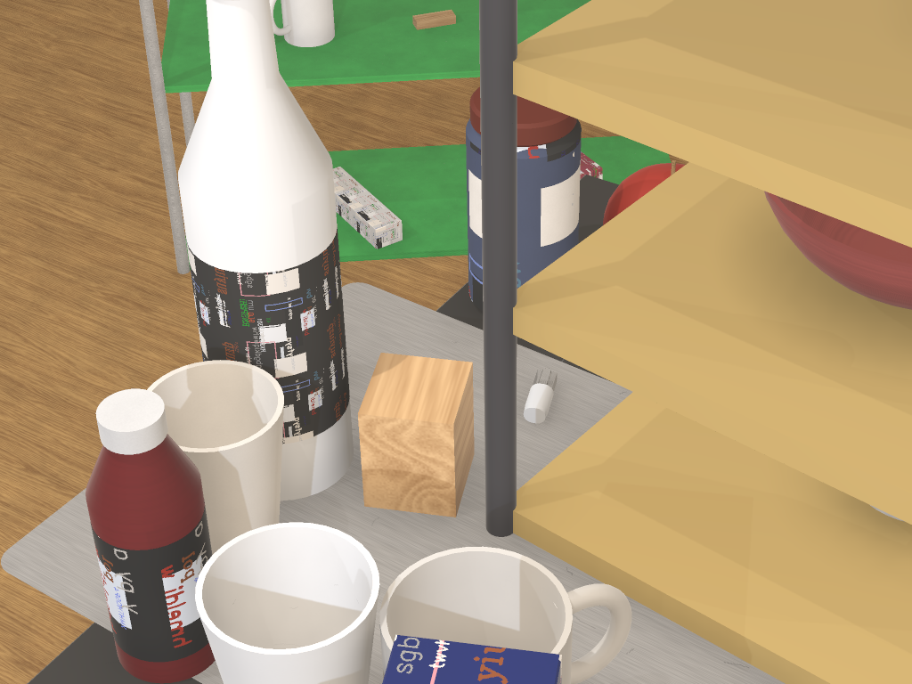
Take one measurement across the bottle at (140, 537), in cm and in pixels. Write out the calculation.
Real size ≈ 5.1 cm
Edge pixels: (95, 546), (207, 524)
Size in the image = √((207 − 95)² + (546 − 524)²) = 114 px
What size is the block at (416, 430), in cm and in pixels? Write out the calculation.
Real size ≈ 8.3 cm
Edge pixels: (408, 511), (424, 357)
Size in the image = √((424 − 408)² + (511 − 357)²) = 155 px
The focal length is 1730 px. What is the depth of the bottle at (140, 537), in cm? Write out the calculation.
Depth = focal length × real size / size in the image = 1730 × 5.1 / 114 = 77.4 cm
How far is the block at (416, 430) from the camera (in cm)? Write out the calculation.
Depth = focal length × real size / size in the image = 1730 × 8.3 / 155 = 92.6 cm
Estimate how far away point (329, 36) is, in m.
2.437
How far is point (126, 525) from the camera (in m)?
0.770
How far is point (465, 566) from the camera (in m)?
0.789
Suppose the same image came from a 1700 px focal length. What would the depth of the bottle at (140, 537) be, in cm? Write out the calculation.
Depth = focal length × real size / size in the image = 1700 × 5.1 / 114 = 76.1 cm
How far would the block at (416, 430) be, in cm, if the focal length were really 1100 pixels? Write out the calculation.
Depth = focal length × real size / size in the image = 1100 × 8.3 / 155 = 58.9 cm
